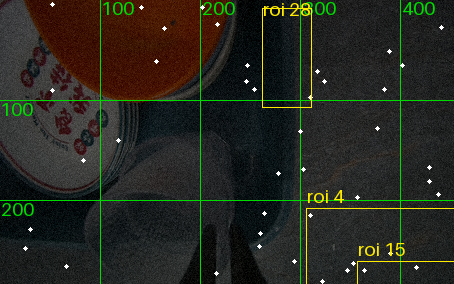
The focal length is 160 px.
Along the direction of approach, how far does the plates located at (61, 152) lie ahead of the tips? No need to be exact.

11 centimetres

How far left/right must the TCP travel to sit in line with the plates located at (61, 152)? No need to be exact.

19 centimetres left

